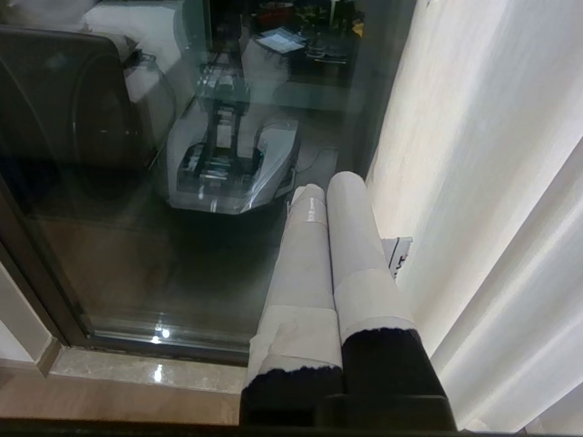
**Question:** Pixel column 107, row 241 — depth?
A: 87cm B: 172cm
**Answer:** A

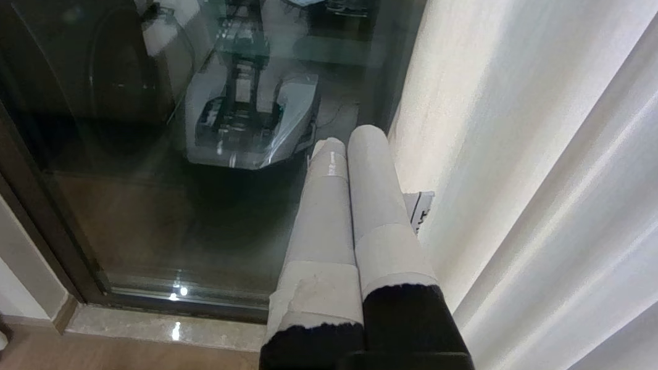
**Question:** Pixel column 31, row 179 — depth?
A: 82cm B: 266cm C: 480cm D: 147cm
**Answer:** A

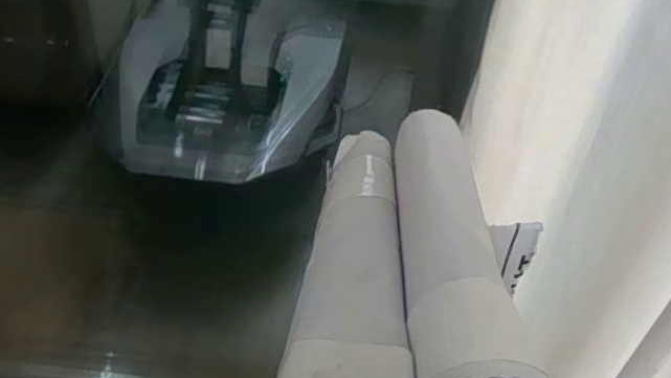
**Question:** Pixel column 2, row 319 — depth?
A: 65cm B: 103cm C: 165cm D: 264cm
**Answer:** B

